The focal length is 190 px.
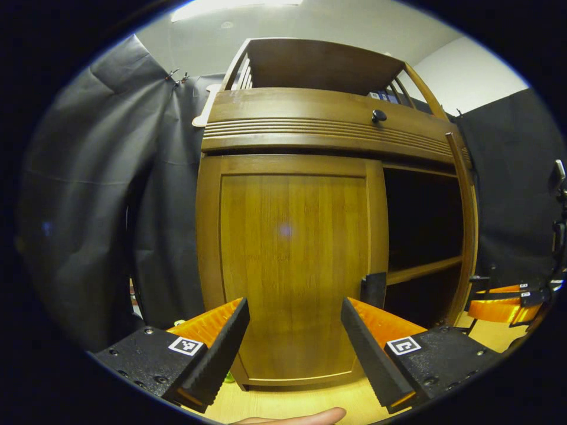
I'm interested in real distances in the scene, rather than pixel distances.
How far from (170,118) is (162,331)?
85.6cm

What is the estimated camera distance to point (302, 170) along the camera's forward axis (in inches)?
9.33

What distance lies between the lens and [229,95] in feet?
0.82

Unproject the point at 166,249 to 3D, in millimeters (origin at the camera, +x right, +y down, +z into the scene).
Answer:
(-413, 146, 559)

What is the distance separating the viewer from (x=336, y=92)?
10.27 inches

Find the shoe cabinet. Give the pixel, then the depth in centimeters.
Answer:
(326, 126), 24.4 centimeters

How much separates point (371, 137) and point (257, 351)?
1.352 feet

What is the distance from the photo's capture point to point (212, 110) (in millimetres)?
244

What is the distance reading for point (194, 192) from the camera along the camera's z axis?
0.60 meters

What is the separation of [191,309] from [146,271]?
0.789ft

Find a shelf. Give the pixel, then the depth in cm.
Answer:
(424, 268), 27.2 cm

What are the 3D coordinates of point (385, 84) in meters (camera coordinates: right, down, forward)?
(0.392, -0.582, 0.498)

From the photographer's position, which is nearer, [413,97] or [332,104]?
[332,104]

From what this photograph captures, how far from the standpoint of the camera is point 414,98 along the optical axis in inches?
25.78

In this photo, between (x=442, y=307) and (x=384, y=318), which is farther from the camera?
(x=442, y=307)

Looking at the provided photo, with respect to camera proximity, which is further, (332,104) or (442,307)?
(442,307)

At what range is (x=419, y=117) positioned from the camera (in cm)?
26.0

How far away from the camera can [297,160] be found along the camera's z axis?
238mm

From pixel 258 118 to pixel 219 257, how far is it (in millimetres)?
222
